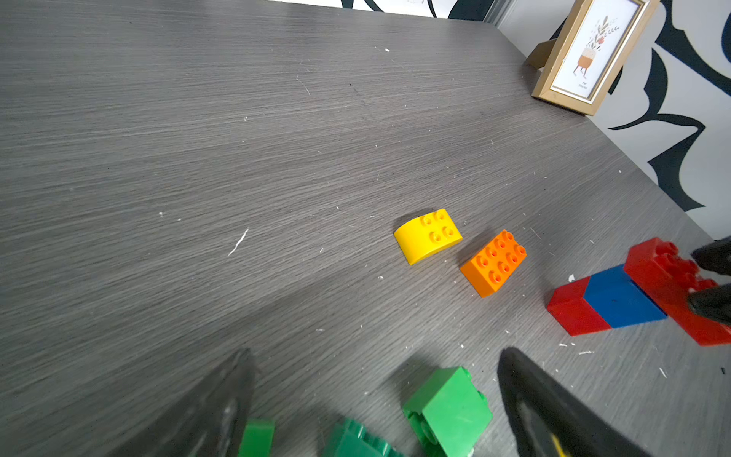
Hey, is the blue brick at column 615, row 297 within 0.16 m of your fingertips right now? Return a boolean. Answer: false
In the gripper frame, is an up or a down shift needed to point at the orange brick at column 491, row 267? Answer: down
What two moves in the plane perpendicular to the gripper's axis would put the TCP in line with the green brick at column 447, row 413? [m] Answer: 0.045 m to the right, then 0.075 m down
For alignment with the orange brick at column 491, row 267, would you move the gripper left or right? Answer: right
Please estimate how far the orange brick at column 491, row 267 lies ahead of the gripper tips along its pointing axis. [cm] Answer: 12.5 cm
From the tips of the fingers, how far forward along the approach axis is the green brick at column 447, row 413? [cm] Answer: 2.4 cm
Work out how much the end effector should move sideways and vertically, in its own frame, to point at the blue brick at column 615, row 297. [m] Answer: 0.194 m to the right, then 0.055 m down
